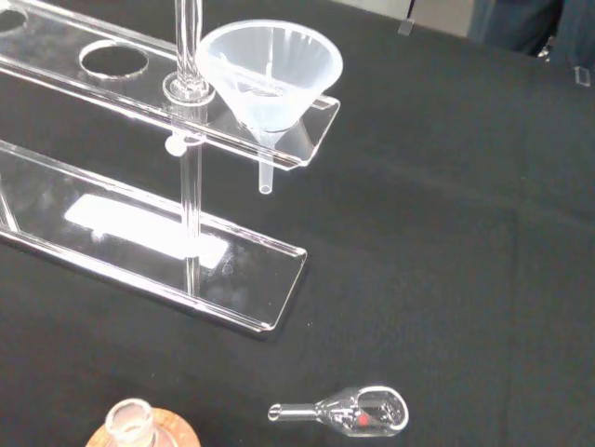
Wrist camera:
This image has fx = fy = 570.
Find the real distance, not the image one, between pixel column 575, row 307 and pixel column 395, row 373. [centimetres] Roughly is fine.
20 centimetres.
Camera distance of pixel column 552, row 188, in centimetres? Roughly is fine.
66 centimetres.
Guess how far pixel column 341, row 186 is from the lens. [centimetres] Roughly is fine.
62 centimetres.
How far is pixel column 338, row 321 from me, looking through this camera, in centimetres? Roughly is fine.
50 centimetres.
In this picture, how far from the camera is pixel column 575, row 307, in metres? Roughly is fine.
0.55 metres.
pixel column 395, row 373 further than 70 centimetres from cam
No.
